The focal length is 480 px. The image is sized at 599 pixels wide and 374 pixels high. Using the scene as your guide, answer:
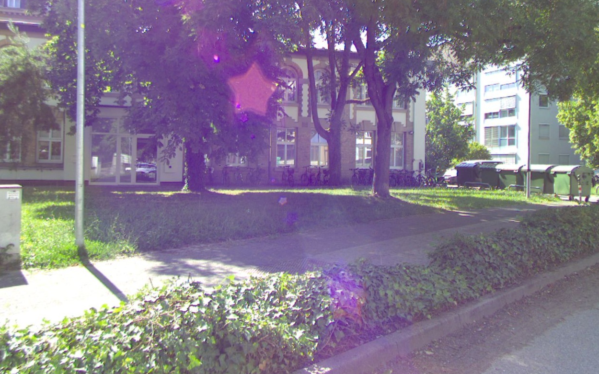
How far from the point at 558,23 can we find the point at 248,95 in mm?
8629

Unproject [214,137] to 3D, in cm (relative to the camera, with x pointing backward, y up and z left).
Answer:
(-1269, 129, 230)

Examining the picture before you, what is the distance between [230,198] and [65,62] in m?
8.47

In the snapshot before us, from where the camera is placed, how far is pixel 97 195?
15761mm

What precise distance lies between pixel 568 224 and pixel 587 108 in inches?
1426

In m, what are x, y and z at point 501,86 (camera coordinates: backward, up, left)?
(-54.56, 10.88, -22.44)

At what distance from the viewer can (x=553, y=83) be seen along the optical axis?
9904 millimetres

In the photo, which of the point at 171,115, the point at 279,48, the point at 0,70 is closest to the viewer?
the point at 279,48

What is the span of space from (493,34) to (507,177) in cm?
1380

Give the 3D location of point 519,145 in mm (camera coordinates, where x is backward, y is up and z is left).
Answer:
(-52695, 4395, -23301)

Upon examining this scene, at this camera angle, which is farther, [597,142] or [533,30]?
[597,142]

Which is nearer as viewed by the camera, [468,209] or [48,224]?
[48,224]

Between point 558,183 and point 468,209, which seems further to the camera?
point 558,183

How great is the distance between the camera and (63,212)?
34.4ft

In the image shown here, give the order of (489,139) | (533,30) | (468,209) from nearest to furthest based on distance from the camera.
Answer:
1. (533,30)
2. (468,209)
3. (489,139)

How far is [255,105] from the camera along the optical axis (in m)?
14.0

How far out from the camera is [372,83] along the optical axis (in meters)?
12.8

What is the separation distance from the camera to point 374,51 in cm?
1184

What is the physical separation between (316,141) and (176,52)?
55.4 feet

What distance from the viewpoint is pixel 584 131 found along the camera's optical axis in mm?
38040

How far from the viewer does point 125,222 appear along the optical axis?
894cm

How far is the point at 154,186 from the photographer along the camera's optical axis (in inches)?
827

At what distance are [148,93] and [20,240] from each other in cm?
612
